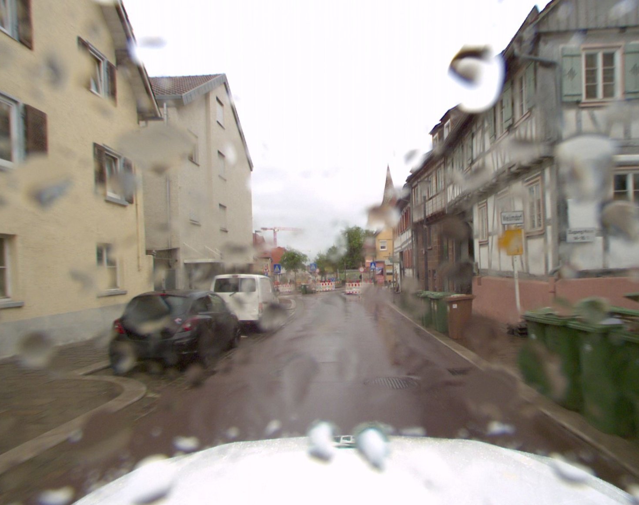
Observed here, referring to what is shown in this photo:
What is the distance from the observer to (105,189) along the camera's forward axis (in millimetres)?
12802

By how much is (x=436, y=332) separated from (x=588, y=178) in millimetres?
5232

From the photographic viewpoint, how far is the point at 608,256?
8914 mm

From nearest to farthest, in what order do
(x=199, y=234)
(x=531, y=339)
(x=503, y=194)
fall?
(x=531, y=339) < (x=503, y=194) < (x=199, y=234)

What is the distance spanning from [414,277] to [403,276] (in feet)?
32.7

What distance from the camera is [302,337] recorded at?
11775mm

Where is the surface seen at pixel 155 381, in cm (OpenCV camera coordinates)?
(-273, 216, 719)

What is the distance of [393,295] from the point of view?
32.2 metres

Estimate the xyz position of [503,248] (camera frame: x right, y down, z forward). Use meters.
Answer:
(5.66, -0.12, 12.56)

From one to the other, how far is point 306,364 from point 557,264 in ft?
19.9

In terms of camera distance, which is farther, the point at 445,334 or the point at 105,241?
the point at 105,241

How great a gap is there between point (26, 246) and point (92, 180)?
3.13 metres

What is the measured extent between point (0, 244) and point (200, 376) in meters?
5.69

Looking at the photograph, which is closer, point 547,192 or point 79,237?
point 547,192

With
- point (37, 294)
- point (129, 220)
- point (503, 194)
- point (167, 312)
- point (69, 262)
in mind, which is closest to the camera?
point (167, 312)

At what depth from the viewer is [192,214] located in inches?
785

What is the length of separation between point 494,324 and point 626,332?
940cm

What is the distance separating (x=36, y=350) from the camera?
9.81 metres

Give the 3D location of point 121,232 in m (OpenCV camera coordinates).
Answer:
(-6.11, -0.57, 13.62)

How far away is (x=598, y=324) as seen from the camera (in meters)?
3.69

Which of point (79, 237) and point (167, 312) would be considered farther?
point (79, 237)

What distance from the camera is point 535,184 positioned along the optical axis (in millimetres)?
10330

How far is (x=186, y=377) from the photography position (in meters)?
7.27
